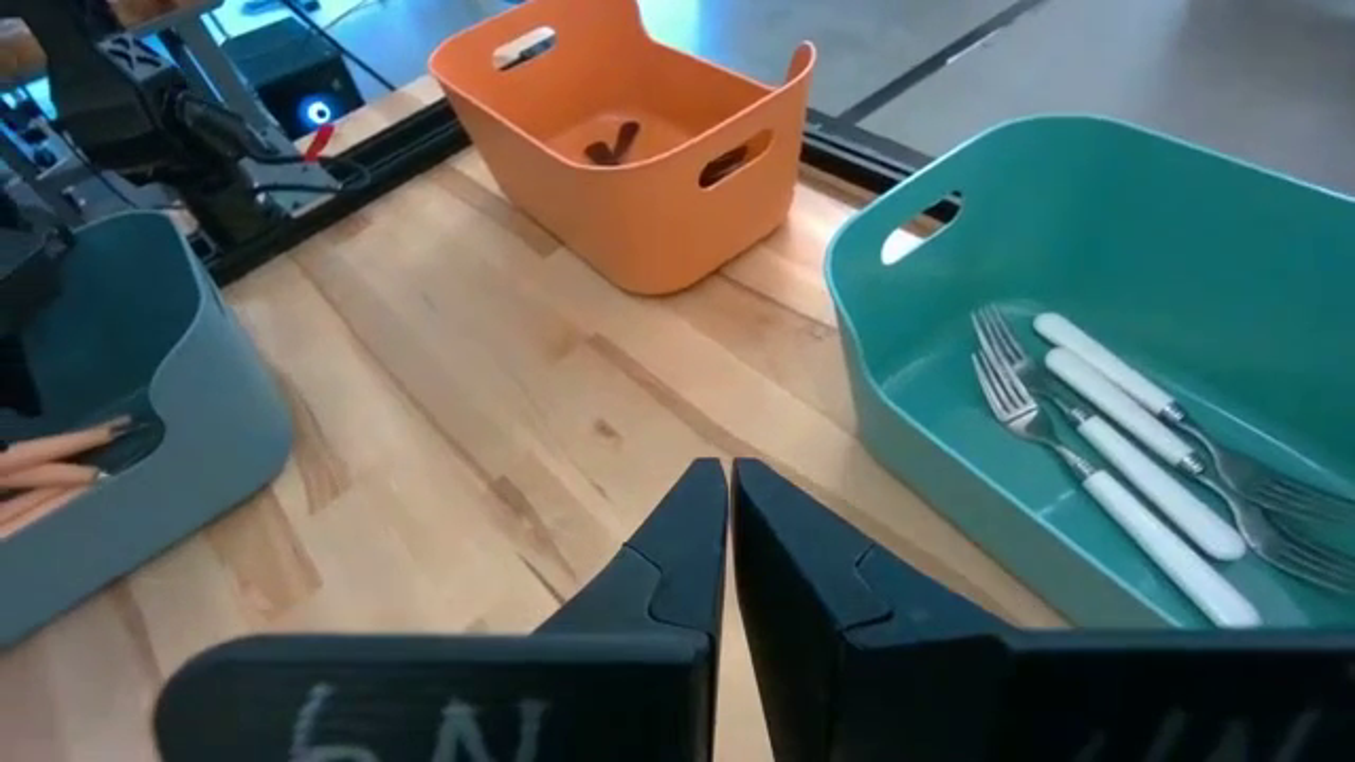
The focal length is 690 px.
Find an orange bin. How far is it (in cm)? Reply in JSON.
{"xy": [661, 214], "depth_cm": 41.5}
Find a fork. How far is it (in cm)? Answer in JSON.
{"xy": [1019, 413], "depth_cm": 36.7}
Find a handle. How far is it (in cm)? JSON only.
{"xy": [1212, 532], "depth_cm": 30.7}
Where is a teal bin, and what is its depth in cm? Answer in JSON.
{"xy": [1127, 231], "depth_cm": 35.5}
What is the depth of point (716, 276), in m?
0.486
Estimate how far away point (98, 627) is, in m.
0.380
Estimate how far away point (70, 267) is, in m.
0.434
